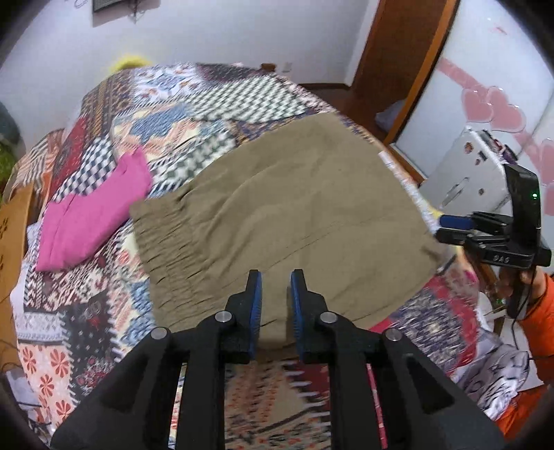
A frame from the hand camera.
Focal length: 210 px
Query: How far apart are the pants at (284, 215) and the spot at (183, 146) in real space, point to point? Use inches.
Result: 9.1 inches.
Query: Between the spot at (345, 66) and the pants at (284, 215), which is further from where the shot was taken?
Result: The spot at (345, 66).
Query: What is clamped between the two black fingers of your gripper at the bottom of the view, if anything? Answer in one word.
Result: Nothing
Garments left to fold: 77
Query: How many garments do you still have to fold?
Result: I have 77 garments left to fold.
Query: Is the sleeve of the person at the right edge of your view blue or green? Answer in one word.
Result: Orange
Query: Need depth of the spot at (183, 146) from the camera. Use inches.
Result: 12.1 inches.
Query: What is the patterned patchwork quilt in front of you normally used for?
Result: Covering a bed
